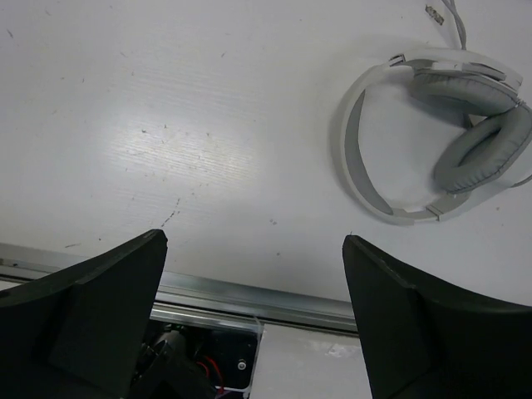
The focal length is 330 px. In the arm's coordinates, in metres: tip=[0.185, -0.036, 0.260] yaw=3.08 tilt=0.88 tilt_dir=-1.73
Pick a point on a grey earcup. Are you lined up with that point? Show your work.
Grey earcup: at (486, 150)
Spot straight below the gripper: (238, 214)
Error right in the image ≈ 0.264 m
Error up in the image ≈ 0.071 m
Image right, in the arm's axes = (cos(yaw), sin(yaw)) = (cos(3.08), sin(3.08)) = (-0.998, 0.062)
Image up, in the arm's axes = (-sin(yaw), cos(yaw)) = (-0.062, -0.998)
Move = error right × image right + error up × image up = 0.264 × (-0.998, 0.062) + 0.071 × (-0.062, -0.998) = (-0.268, -0.054) m
New position = tip + move = (0.185, -0.036) + (-0.268, -0.054) = (-0.083, -0.090) m
Distance to move = √((-0.268)² + (-0.054)²) = 0.273 m
Lined up (within 0.02 m)? 0.273 ≥ 0.02, so no
